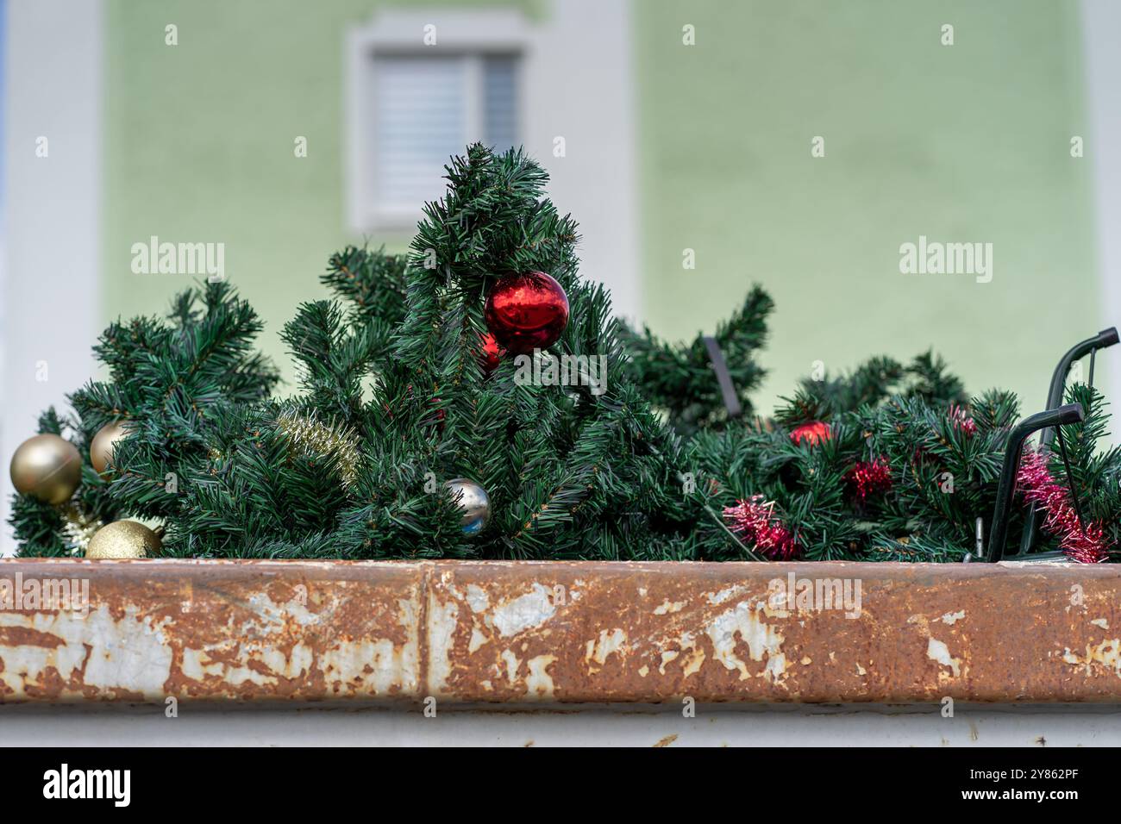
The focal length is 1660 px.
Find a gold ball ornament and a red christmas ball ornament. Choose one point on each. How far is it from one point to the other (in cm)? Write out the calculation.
Gold ball ornament: at (122, 540), depth: about 160.6 cm
Red christmas ball ornament: at (527, 312), depth: about 144.5 cm
Offset in the image plane: about 44.8 cm
Depth offset = 160.6 - 144.5 = 16.1 cm
Straight-line distance = sqrt(offset in the image plane^2 + depth offset^2) = sqrt(44.8^2 + 16.1^2) = 47.6 cm
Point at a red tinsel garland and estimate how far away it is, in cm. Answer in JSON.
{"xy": [1061, 511], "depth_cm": 150.4}
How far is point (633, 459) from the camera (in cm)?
154.8
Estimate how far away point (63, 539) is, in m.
1.875
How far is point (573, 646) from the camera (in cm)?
128.1
